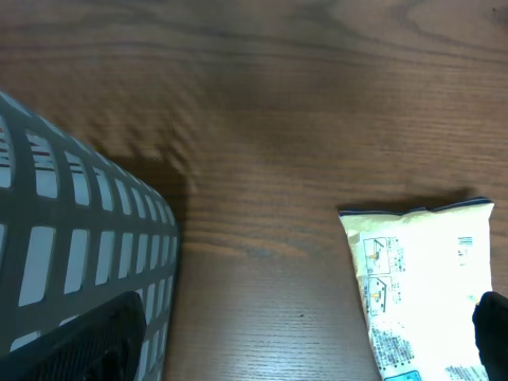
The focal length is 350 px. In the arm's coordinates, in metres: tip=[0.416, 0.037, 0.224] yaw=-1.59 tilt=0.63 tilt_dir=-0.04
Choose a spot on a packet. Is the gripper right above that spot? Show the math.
Packet: at (420, 249)
Going straight down, the gripper lands at: (300, 268)
Offset right in the picture ~ 0.100 m
Offset up in the picture ~ 0.019 m
Picture right, in the arm's axes = (cos(yaw), sin(yaw)) = (cos(-1.59), sin(-1.59)) = (-0.019, -1.000)
Picture up, in the arm's axes = (-sin(yaw), cos(yaw)) = (1.000, -0.019)
Move = offset right * picture right + offset up * picture up = 0.100 * (-0.019, -1.000) + 0.019 * (1.000, -0.019) = (0.017, -0.100) m
Goal = tip + move = (0.416, 0.037) + (0.017, -0.100) = (0.433, -0.063) m
Length of the move = sqrt(0.017**2 + (-0.100)**2) = 0.101 m
Lined up (within 0.02 m)? 0.101 >= 0.02, so no
